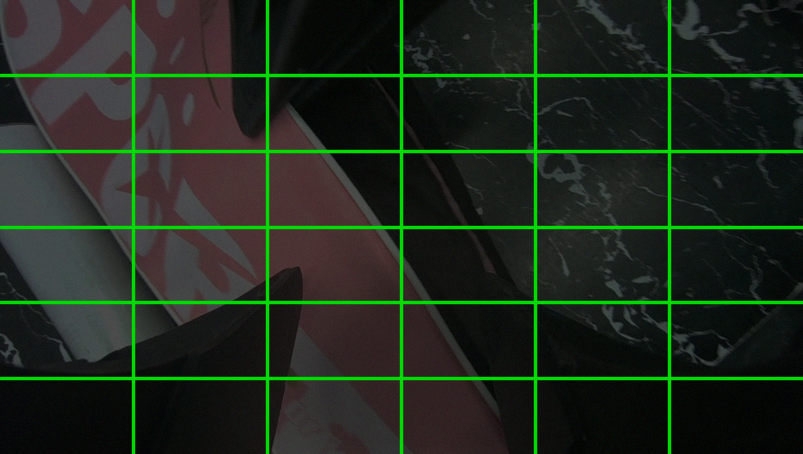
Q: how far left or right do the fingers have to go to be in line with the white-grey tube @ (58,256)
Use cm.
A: 22.9 centimeters to the left
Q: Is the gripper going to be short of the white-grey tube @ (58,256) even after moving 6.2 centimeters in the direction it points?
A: yep
